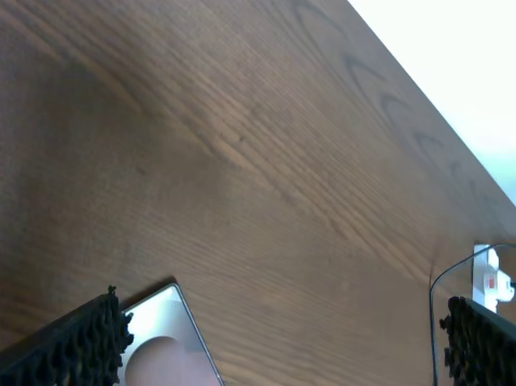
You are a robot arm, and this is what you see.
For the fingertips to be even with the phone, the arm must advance 12.2 cm.
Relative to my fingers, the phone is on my left.
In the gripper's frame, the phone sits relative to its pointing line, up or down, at 13.8 cm down.
